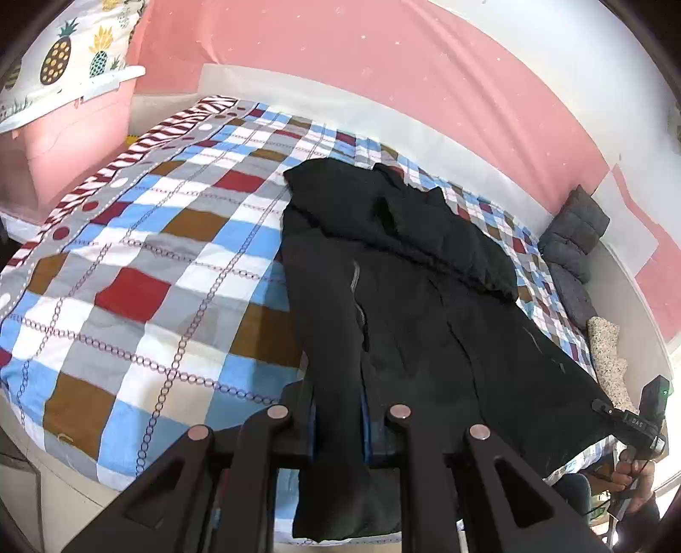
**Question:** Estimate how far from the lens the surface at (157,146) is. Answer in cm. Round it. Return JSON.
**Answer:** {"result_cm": 40}

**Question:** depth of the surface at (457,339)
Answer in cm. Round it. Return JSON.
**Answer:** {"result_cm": 33}

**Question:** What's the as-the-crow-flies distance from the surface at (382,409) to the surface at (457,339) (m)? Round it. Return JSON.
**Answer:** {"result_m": 0.28}

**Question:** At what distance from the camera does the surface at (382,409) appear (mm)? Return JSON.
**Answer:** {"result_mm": 83}

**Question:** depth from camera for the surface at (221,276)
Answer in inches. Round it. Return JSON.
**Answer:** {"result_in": 11}

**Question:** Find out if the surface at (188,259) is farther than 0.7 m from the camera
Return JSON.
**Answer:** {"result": false}

